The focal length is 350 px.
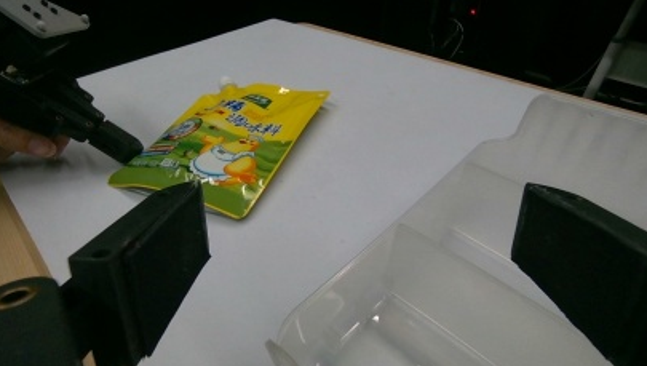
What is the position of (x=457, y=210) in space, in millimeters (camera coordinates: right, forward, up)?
(96, 245, -19)

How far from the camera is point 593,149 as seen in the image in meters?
0.212

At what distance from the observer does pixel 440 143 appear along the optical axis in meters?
0.342

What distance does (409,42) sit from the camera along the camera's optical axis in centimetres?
153.6

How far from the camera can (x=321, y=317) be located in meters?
0.169

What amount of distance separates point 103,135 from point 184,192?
289 millimetres

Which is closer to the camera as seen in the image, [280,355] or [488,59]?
[280,355]

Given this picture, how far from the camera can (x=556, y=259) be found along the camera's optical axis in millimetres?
79

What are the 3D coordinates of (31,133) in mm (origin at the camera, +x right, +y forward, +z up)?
(-243, 290, 41)

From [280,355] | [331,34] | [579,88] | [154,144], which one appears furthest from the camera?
[579,88]

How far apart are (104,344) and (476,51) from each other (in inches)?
79.65

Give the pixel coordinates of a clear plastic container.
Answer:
(502,176)

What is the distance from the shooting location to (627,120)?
0.641 feet

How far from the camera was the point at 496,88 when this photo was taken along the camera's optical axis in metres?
0.426

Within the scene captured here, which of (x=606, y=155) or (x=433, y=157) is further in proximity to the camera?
(x=433, y=157)

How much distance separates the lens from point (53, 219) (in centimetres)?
28.5

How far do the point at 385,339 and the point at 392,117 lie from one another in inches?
9.85

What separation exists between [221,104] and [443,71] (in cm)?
29.7
